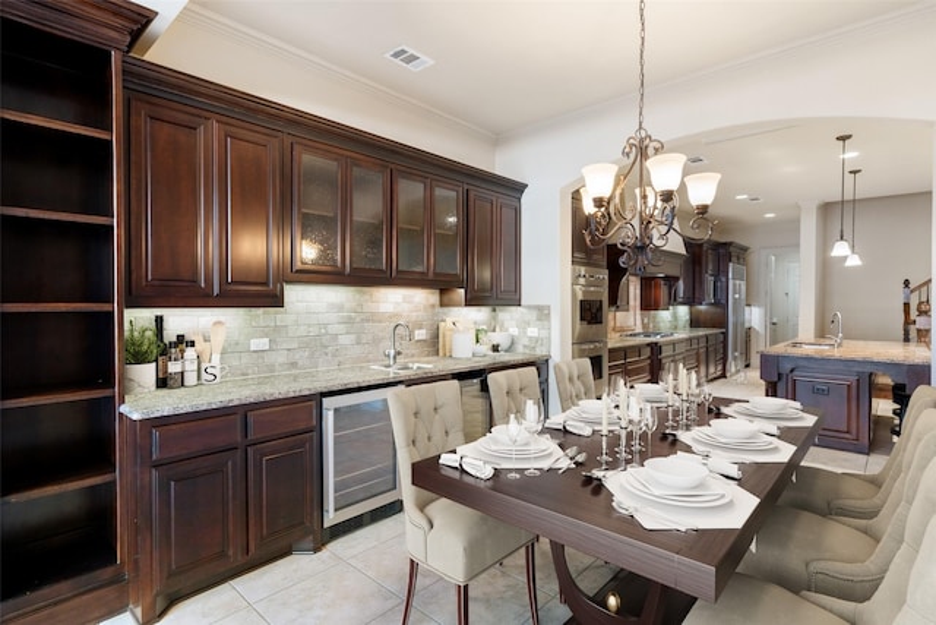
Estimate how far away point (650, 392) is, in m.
2.832
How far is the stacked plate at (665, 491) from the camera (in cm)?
144.0
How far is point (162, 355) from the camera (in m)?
2.592
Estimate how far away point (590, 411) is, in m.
2.439
